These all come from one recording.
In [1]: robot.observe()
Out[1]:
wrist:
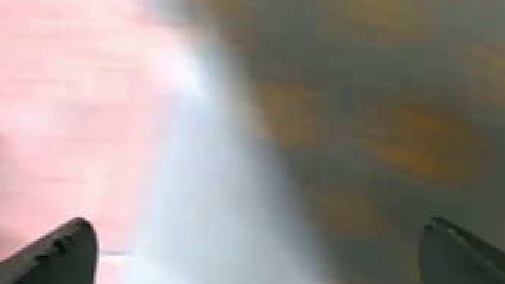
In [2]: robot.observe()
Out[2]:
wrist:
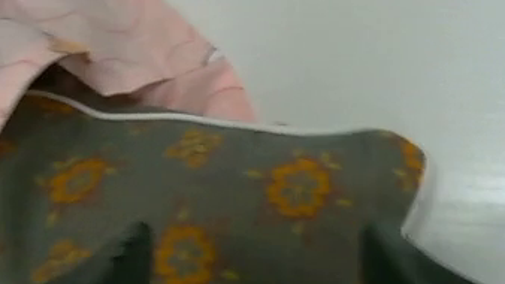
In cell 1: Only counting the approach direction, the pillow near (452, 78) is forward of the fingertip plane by 10 cm.
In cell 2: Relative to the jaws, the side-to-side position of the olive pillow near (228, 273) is 1 cm left.
